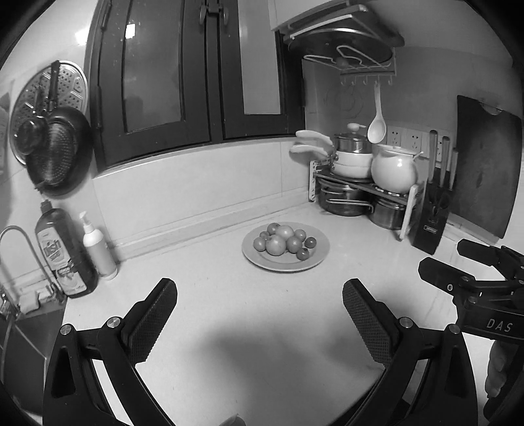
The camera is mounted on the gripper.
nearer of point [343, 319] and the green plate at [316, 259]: point [343, 319]
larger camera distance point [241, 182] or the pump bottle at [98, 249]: point [241, 182]
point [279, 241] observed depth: 47.0 centimetres
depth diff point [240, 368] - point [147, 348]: 17.3 centimetres
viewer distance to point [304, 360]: 24.6 centimetres
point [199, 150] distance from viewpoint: 53.0 centimetres
